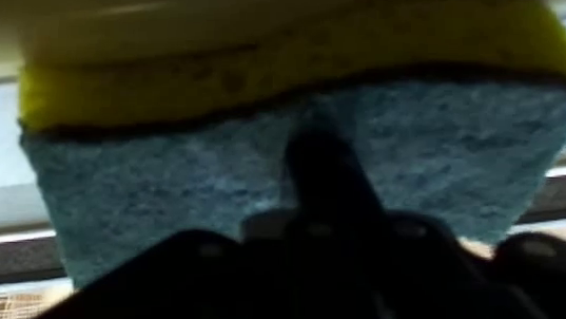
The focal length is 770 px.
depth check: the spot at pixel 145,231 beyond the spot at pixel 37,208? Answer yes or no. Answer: No
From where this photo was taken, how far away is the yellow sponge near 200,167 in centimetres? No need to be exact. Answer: 16 centimeters
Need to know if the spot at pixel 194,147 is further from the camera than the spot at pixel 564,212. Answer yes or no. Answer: No
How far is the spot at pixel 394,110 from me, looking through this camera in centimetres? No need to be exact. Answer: 16 centimeters
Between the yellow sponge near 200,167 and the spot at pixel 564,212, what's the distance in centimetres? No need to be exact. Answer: 19 centimeters
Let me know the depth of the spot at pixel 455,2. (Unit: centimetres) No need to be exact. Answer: 16 centimeters
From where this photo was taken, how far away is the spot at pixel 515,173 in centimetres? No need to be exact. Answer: 18 centimeters
